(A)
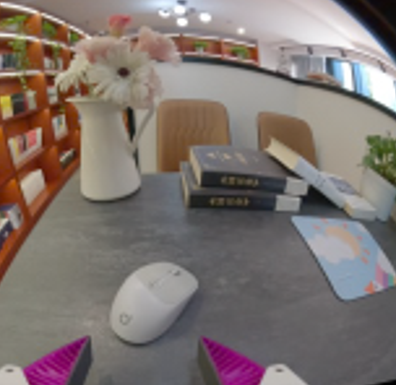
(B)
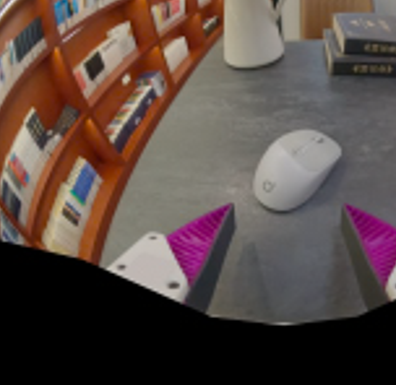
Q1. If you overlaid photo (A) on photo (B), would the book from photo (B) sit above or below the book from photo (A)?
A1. above

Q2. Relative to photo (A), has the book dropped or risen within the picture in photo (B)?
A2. risen

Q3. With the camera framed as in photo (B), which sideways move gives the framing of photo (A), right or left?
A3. right

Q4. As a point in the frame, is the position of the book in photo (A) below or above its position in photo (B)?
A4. below

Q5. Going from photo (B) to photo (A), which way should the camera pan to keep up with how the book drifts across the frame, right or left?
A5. left

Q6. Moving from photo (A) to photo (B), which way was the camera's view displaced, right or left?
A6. left

